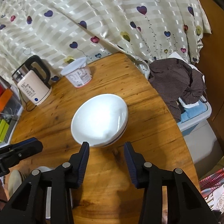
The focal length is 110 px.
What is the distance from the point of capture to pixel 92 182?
0.560 feet

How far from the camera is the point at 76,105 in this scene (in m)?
0.34

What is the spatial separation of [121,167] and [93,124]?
10.3cm

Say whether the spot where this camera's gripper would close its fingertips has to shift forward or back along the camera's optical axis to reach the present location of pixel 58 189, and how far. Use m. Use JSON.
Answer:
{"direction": "back", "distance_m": 0.080}

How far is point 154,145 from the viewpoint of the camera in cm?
17.9

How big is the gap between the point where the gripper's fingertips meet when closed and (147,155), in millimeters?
93

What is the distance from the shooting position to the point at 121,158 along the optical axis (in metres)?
0.18

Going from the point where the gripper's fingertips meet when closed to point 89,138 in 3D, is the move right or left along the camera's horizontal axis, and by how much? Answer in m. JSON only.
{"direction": "left", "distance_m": 0.034}

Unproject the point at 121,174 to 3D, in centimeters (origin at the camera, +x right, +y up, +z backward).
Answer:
(1.9, -11.1, -16.6)

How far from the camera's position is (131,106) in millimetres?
256

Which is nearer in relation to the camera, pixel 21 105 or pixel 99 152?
pixel 99 152

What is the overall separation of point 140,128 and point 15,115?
0.91 m

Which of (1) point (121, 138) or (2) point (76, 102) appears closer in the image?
(1) point (121, 138)

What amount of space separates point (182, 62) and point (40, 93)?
80.5 centimetres

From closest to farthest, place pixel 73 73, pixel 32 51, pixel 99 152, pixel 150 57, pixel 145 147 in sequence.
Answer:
pixel 145 147 → pixel 99 152 → pixel 73 73 → pixel 32 51 → pixel 150 57

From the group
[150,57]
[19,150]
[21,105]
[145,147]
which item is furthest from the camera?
[21,105]

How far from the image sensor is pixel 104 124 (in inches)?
8.45

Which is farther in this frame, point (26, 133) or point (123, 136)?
point (26, 133)

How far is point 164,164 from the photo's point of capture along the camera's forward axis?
0.494 feet

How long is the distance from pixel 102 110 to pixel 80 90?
0.21 metres

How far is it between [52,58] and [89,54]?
0.731 ft

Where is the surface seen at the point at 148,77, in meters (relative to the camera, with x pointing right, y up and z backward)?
(0.225, 0.213, -0.598)

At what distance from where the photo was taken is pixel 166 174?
6.6 cm

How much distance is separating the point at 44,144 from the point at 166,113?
0.36 m

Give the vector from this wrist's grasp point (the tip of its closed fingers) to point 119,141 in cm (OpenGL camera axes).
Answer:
(2.2, -1.8, -8.2)

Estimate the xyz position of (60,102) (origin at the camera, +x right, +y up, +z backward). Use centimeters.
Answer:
(-20.6, 4.0, -39.3)

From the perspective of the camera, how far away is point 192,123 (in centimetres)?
47.4
